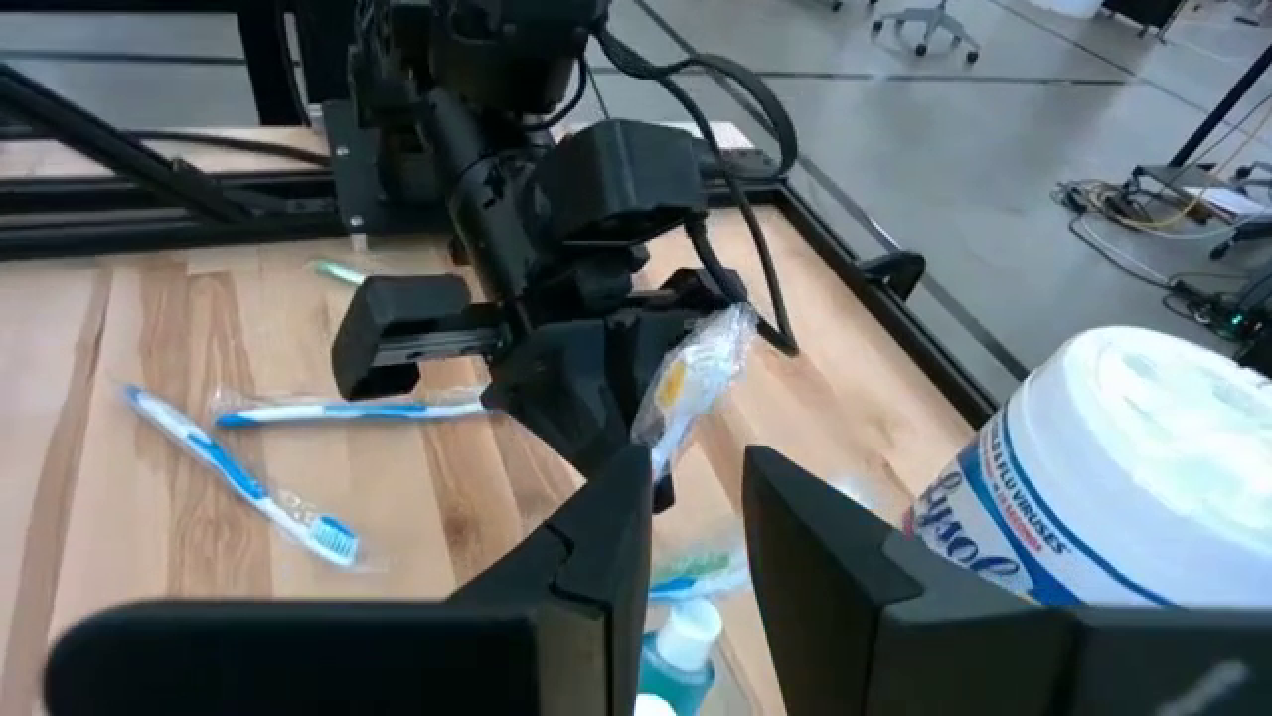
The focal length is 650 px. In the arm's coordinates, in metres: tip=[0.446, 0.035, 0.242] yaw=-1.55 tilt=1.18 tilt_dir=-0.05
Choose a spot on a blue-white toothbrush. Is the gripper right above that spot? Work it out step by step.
Blue-white toothbrush: at (324, 410)
Spot straight below the gripper: below the picture
Offset right in the picture: about -0.166 m
Offset up in the picture: about 0.201 m
Picture right, in the arm's axes = (cos(yaw), sin(yaw)) = (cos(-1.55), sin(-1.55)) = (0.021, -1.000)
Picture up, in the arm's axes = (-sin(yaw), cos(yaw)) = (1.000, 0.021)
Move = offset right * picture right + offset up * picture up = -0.166 * (0.021, -1.000) + 0.201 * (1.000, 0.021) = (0.198, 0.170) m
Goal = tip + move = (0.446, 0.035) + (0.198, 0.170) = (0.644, 0.205) m
Distance to move = sqrt(0.198^2 + 0.170^2) = 0.261 m
Lined up (within 0.02 m)? 0.261 >= 0.02, so no
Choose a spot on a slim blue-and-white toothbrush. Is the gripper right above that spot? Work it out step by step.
Slim blue-and-white toothbrush: at (324, 536)
Spot straight below the gripper: below the picture
Offset right in the picture: about -0.137 m
Offset up in the picture: about 0.116 m
Picture right, in the arm's axes = (cos(yaw), sin(yaw)) = (cos(-1.55), sin(-1.55)) = (0.021, -1.000)
Picture up, in the arm's axes = (-sin(yaw), cos(yaw)) = (1.000, 0.021)
Move = offset right * picture right + offset up * picture up = -0.137 * (0.021, -1.000) + 0.116 * (1.000, 0.021) = (0.113, 0.139) m
Goal = tip + move = (0.446, 0.035) + (0.113, 0.139) = (0.559, 0.174) m
Distance to move = sqrt(0.113^2 + 0.139^2) = 0.179 m
Lined up (within 0.02 m)? 0.179 >= 0.02, so no
